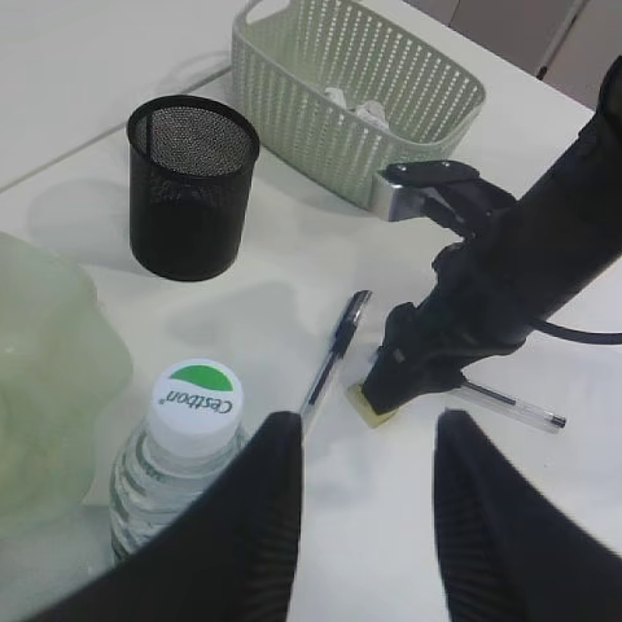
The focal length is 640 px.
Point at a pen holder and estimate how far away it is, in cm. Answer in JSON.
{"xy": [193, 187], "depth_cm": 40.1}
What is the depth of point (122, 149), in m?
0.539
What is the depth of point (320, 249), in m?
0.529
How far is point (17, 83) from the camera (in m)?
0.551
